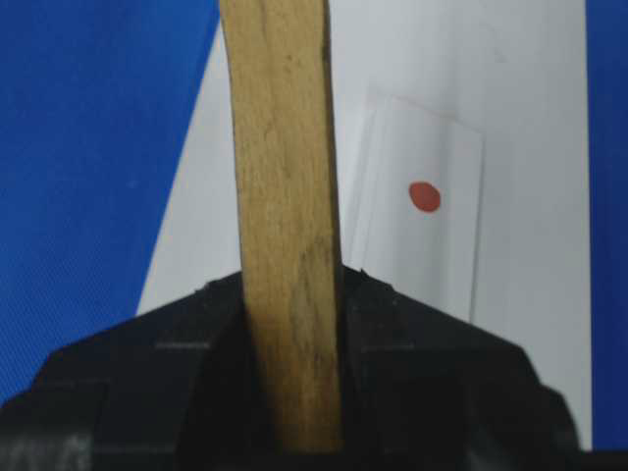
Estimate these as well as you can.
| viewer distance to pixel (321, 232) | 11 cm |
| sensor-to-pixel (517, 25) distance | 40 cm |
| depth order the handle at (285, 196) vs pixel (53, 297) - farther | Pixel (53, 297) |
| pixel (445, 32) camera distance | 37 cm |
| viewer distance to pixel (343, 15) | 35 cm |
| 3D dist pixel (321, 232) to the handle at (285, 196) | 1 cm |
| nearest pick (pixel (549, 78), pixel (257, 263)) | Pixel (257, 263) |
